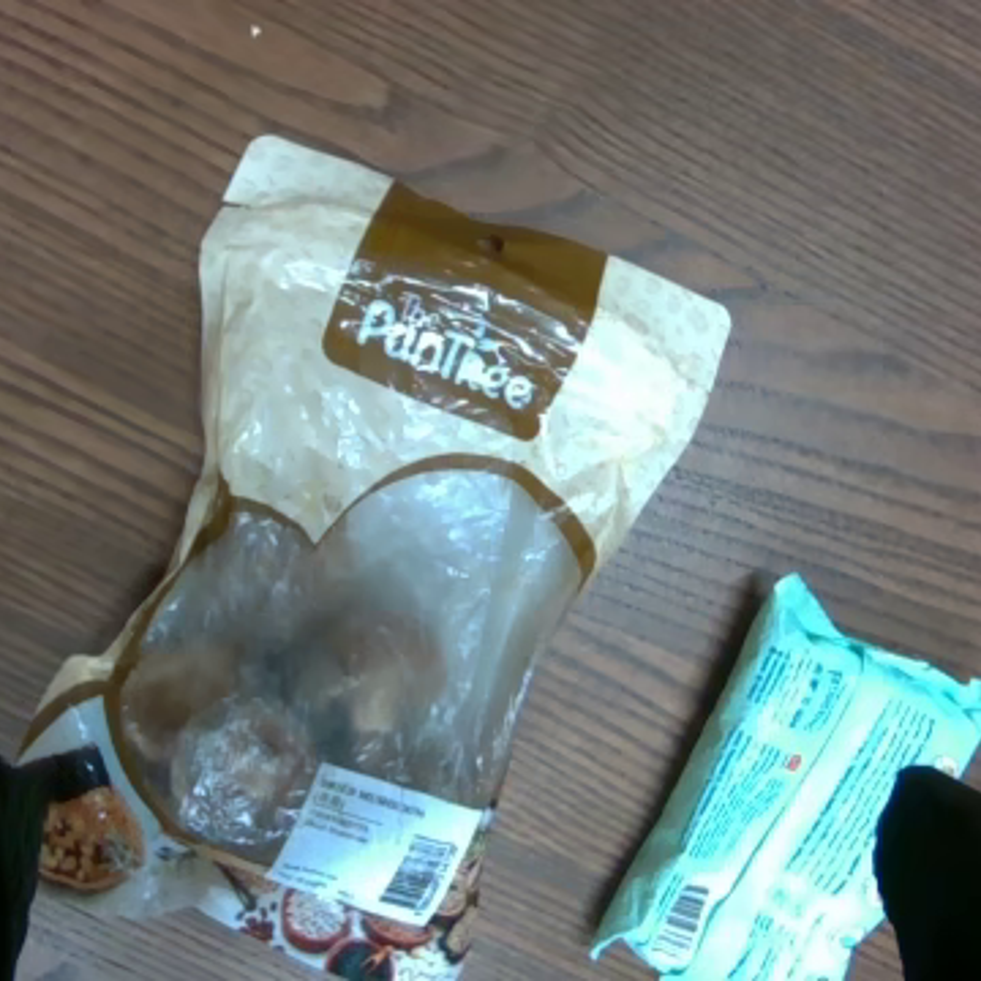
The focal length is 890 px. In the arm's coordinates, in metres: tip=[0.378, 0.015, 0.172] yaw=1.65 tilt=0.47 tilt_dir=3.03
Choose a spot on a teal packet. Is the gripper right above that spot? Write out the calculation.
Teal packet: pixel (802, 794)
Going straight down, the gripper lands at: (396, 619)
Gap right in the image ~ 0.119 m
Gap up in the image ~ -0.054 m
Image right, in the arm's axes = (cos(yaw), sin(yaw)) = (cos(1.65), sin(1.65)) = (-0.079, 0.997)
Image up, in the arm's axes = (-sin(yaw), cos(yaw)) = (-0.997, -0.079)
Move = gap right * image right + gap up * image up = 0.119 * (-0.079, 0.997) + (-0.054) * (-0.997, -0.079) = (0.044, 0.123) m
Target = tip + move = (0.378, 0.015) + (0.044, 0.123) = (0.422, 0.138) m
Length of the move = sqrt(0.044**2 + 0.123**2) = 0.131 m
Lined up (within 0.02 m)? 0.131 >= 0.02, so no
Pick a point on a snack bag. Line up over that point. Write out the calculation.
Snack bag: pixel (396, 519)
Going straight down, the gripper lands at: (396, 619)
Gap right in the image ~ 0.000 m
Gap up in the image ~ 0.027 m
Image right, in the arm's axes = (cos(yaw), sin(yaw)) = (cos(1.65), sin(1.65)) = (-0.079, 0.997)
Image up, in the arm's axes = (-sin(yaw), cos(yaw)) = (-0.997, -0.079)
Move = gap right * image right + gap up * image up = 0.000 * (-0.079, 0.997) + 0.027 * (-0.997, -0.079) = (-0.027, -0.002) m
Target = tip + move = (0.378, 0.015) + (-0.027, -0.002) = (0.351, 0.013) m
Length of the move = sqrt((-0.027)**2 + (-0.002)**2) = 0.027 m
Lined up already (within 0.02 m)? 0.027 >= 0.02, so no
